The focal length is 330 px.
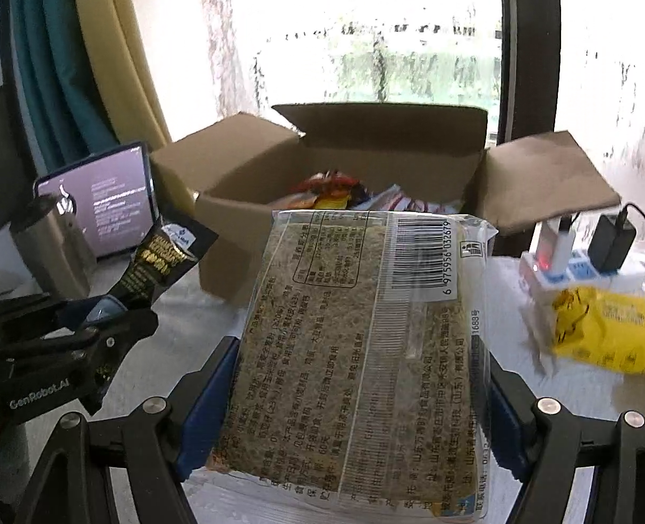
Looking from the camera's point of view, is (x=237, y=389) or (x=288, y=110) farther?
(x=288, y=110)

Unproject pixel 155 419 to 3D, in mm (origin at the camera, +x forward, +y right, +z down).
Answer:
(69, -43, 40)

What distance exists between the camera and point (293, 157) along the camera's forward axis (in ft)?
1.518

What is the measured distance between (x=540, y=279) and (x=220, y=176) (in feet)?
1.252

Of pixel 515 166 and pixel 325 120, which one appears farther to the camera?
pixel 325 120

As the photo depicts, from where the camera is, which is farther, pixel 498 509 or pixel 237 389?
pixel 498 509

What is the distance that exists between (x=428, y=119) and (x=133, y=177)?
0.439 metres

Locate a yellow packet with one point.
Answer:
[610,334]

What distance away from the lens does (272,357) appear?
0.104 m

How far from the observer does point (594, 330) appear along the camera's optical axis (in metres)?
0.194

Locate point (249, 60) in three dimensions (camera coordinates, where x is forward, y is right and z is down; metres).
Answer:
(1.645, -0.456, -1.181)

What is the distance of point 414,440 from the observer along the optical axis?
8.0cm

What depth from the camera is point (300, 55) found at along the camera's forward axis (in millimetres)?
1634

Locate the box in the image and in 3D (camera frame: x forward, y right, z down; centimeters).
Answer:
(228, 248), at (31.0, -9.2, -1.2)

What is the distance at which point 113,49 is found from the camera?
33.1cm

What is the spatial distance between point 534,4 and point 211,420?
0.493 metres

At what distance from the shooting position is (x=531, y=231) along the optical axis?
16.85 inches

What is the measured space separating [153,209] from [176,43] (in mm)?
1405

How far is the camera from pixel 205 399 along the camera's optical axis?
3.21 inches
